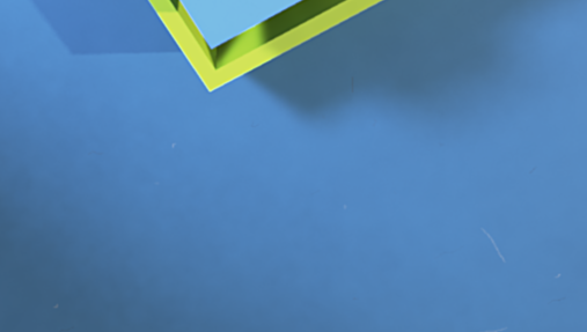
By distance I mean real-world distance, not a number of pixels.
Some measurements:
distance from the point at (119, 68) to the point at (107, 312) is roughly 4.6in
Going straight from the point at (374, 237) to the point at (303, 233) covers 1.2in.
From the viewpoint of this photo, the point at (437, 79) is 11.5in away.
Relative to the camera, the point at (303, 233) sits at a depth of 12.8in.
